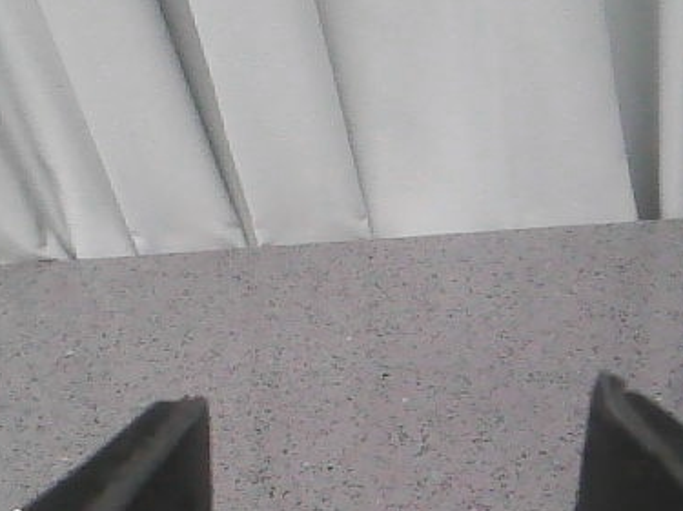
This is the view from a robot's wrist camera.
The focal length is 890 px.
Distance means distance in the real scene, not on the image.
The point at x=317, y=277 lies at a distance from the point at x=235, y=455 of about 17.3 cm.
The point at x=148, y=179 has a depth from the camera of 65.7 cm.
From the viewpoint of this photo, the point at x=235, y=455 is 49.9 cm away.
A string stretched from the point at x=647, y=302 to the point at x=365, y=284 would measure 18.8 cm.
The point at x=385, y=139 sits 64.2 cm from the camera.
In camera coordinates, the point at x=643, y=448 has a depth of 9.4 cm.
